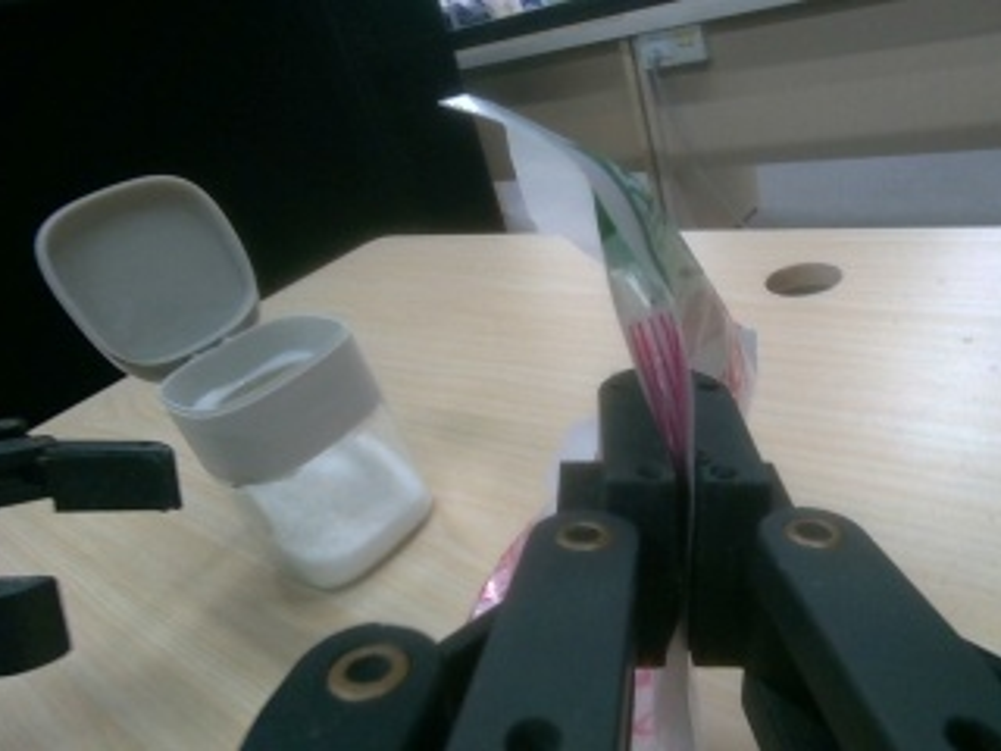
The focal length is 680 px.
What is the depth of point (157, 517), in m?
0.401
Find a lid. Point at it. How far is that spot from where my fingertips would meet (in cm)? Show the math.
Where the fingertips would meet: at (647, 415), depth: about 11.2 cm
Lid: at (139, 251), depth: about 29.4 cm
Forward = object depth - fingertip depth = 29.4 - 11.2 = 18.2 cm
Right of the fingertips: about -20.6 cm
Down from the fingertips: about -6.0 cm
Total distance = sqrt(forward^2 + right^2 + down^2) = sqrt(18.2^2 + (-20.6)^2 + (-6.0)^2) = 28.1 cm
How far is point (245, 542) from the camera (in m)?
0.359
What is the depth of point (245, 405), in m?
0.257
